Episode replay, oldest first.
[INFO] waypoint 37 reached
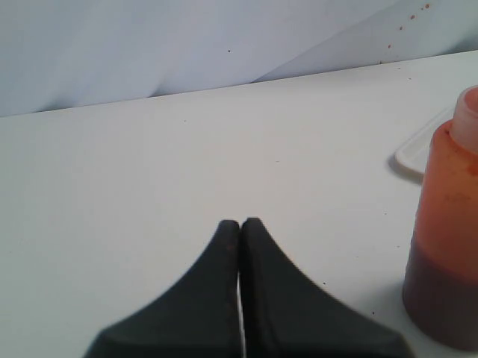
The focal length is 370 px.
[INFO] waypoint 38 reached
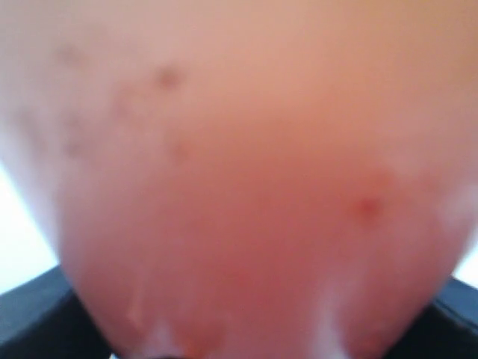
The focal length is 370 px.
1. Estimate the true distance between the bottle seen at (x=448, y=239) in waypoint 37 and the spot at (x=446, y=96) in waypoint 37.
0.411 meters
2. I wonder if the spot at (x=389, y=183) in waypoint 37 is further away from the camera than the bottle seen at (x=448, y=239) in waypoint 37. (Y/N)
Y
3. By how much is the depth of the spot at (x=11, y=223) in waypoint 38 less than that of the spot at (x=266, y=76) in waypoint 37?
0.520 meters
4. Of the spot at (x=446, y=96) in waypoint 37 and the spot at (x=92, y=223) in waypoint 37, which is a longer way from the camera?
the spot at (x=446, y=96) in waypoint 37
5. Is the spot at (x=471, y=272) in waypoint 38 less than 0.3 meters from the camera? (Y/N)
Y
